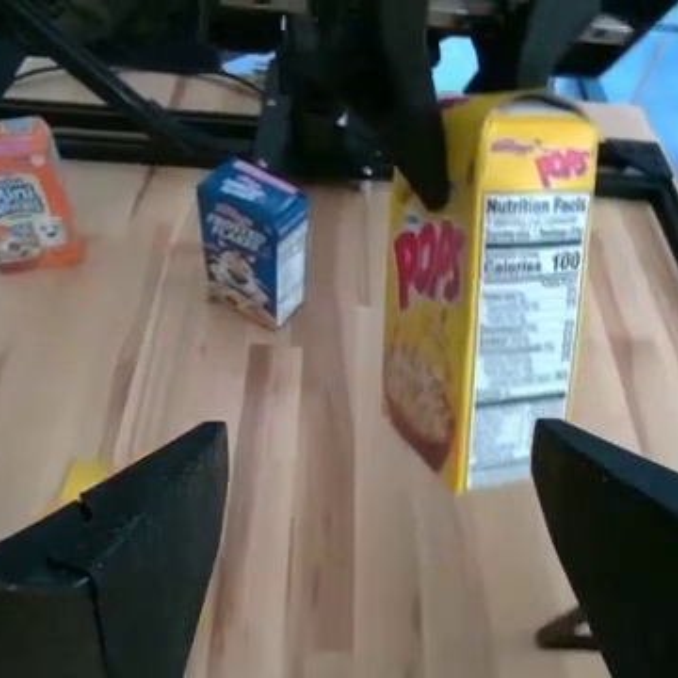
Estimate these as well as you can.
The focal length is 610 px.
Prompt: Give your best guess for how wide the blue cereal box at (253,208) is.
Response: It measures about 8.2 centimetres.

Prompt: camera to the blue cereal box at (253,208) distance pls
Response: Roughly 43.0 centimetres.

